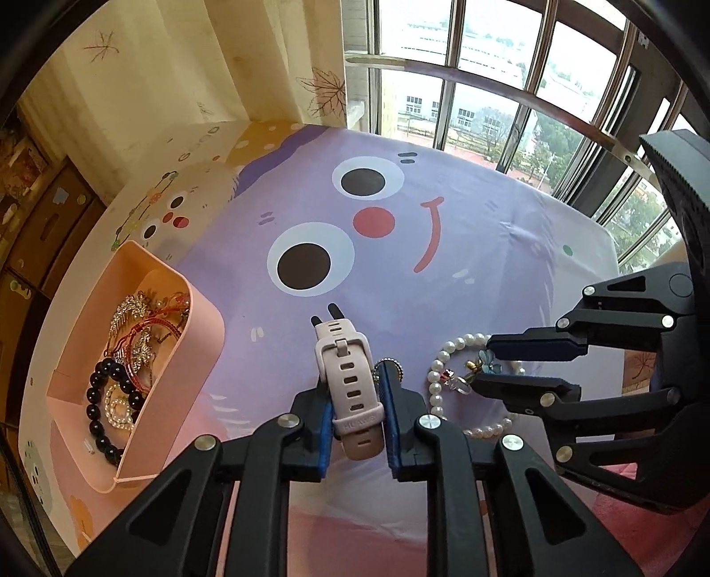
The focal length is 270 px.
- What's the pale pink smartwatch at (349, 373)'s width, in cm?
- 1.7 cm
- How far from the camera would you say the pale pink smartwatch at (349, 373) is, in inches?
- 3.9 in
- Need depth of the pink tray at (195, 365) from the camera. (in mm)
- 152 mm
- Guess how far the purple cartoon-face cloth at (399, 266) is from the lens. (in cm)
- 19.9 cm
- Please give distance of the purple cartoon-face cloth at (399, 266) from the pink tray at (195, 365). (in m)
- 0.158 m
